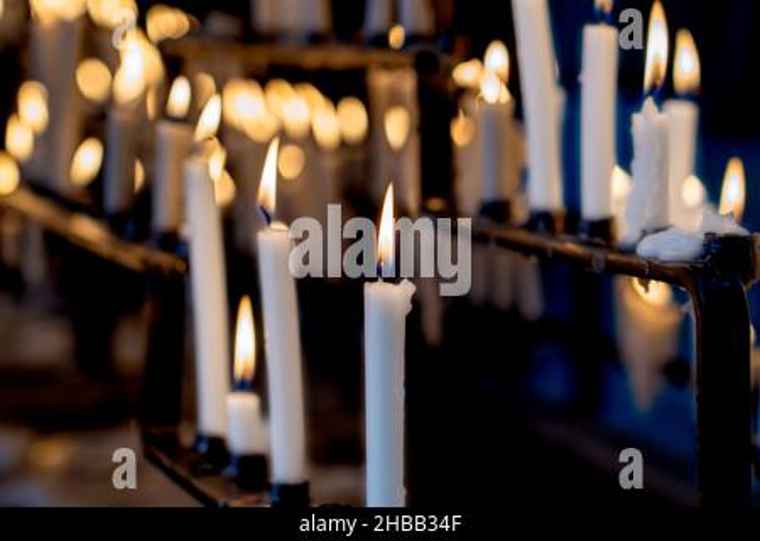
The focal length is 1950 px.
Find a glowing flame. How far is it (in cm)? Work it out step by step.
Location: (245, 344)
Edges: (245, 296), (245, 381)
Apparent size = 381 - 296 = 85 px
Real size ≈ 3.8 cm
Distance from the camera = focal length · real size / apparent size = 1950 · 3.8 / 85 = 87.2 cm
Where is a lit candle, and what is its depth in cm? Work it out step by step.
Location: (208, 281)
Edges: (208, 102), (215, 437)
Apparent size = √((215 - 208)² + (437 - 102)²) = 335 px
Real size ≈ 16.0 cm
Distance from the camera = focal length · real size / apparent size = 1950 · 16.0 / 335 = 93.1 cm
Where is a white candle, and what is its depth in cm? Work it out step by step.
Location: (282, 338)
Edges: (272, 142), (293, 480)
Apparent size = √((293 - 272)² + (480 - 142)²) = 339 px
Real size ≈ 14.3 cm
Distance from the camera = focal length · real size / apparent size = 1950 · 14.3 / 339 = 82.3 cm
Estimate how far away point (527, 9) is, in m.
0.90
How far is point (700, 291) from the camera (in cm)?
79.7
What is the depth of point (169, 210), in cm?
101.7
